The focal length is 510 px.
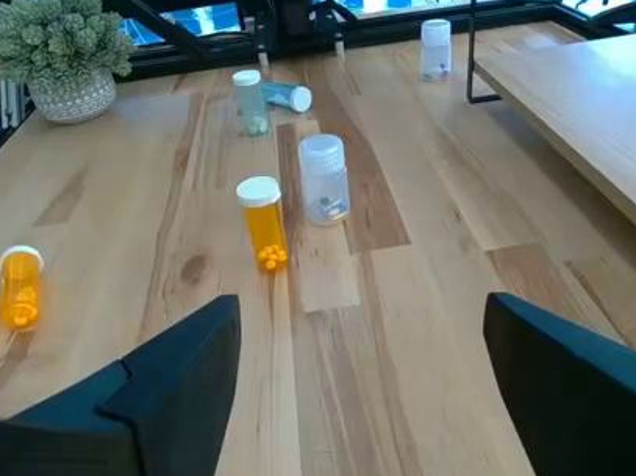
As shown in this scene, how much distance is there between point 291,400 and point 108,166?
347 millimetres

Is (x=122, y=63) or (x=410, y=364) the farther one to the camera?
(x=122, y=63)

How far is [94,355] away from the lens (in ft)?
0.993

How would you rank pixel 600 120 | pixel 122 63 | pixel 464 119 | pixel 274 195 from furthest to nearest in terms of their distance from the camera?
pixel 122 63 > pixel 464 119 > pixel 600 120 > pixel 274 195

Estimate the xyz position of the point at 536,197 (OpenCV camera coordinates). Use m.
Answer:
(0.166, -0.031, 0.381)

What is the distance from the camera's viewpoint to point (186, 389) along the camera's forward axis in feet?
0.241

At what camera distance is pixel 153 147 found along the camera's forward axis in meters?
0.525

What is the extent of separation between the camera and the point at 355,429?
0.246 meters

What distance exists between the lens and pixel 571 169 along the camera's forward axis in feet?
1.332

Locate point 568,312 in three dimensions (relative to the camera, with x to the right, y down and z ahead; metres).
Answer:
(0.143, 0.043, 0.289)

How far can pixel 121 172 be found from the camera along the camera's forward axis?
48.9 cm

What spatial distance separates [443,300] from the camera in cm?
30.7

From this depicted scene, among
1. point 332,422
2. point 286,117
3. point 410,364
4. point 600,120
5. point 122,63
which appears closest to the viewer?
point 332,422

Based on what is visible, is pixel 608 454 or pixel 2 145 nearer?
pixel 608 454

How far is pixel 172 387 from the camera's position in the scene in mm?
68

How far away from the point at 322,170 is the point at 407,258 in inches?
3.28

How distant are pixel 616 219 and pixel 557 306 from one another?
4.11 inches

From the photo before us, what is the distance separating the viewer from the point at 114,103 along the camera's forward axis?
64.5 centimetres

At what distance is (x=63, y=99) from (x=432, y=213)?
43.6 centimetres

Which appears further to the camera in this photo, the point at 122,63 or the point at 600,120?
the point at 122,63

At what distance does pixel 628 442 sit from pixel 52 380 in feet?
0.991

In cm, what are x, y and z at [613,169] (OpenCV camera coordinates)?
(18.9, -4.4, 31.9)

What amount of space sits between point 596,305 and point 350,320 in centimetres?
14.2
